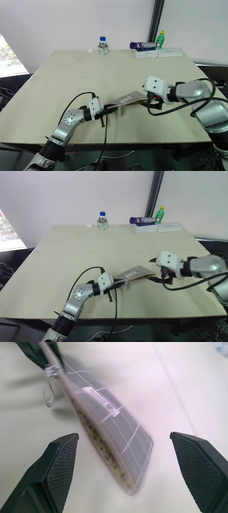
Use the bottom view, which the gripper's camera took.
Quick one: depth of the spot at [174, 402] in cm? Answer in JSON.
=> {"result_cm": 31.8}
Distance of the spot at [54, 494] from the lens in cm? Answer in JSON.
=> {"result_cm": 6.3}
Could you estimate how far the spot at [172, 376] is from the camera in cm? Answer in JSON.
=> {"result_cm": 35.4}
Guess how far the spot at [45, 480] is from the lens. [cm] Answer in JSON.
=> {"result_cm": 5.7}
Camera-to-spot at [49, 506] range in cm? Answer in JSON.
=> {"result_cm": 6.1}
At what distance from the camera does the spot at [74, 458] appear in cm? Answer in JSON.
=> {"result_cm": 9.6}
